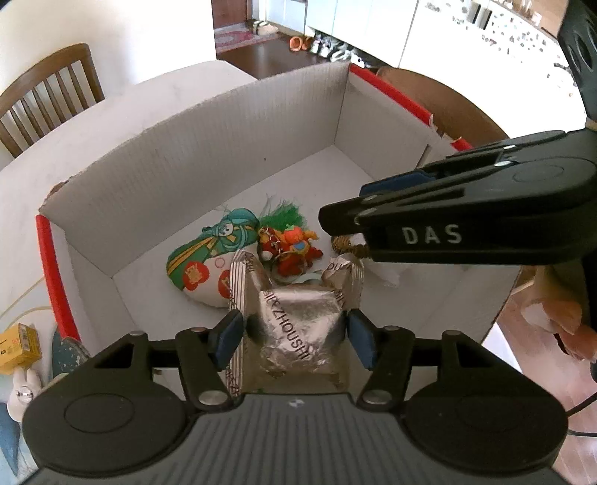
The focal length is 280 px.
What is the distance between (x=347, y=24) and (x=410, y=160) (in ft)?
6.917

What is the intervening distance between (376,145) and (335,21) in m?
2.167

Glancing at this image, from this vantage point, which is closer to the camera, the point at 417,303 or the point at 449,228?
the point at 449,228

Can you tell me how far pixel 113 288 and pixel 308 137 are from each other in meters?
0.228

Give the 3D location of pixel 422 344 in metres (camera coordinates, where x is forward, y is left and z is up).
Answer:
(0.089, -0.045, -0.035)

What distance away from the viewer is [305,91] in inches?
8.26

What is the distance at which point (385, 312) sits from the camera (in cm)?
21.7

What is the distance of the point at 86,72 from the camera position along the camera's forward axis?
608 millimetres

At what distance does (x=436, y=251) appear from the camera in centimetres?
7.8

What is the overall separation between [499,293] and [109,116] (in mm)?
499

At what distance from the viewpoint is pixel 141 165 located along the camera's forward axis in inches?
6.36

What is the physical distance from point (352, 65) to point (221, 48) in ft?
7.845

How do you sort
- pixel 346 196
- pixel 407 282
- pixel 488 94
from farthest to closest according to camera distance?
1. pixel 488 94
2. pixel 346 196
3. pixel 407 282

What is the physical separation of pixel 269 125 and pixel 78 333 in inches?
7.99

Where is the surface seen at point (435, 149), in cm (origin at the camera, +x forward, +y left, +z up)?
(19.8, -11.4, 8.1)

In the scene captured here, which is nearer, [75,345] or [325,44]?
[75,345]

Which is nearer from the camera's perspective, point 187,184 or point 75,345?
point 75,345

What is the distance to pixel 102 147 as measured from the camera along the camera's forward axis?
0.288m

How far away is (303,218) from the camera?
0.251 meters

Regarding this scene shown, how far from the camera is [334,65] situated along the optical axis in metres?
0.202

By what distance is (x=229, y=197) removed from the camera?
0.829 feet

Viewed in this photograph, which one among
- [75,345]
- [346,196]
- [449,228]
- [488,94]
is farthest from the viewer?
[488,94]

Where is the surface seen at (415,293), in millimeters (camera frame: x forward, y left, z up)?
(226, -104, -39)
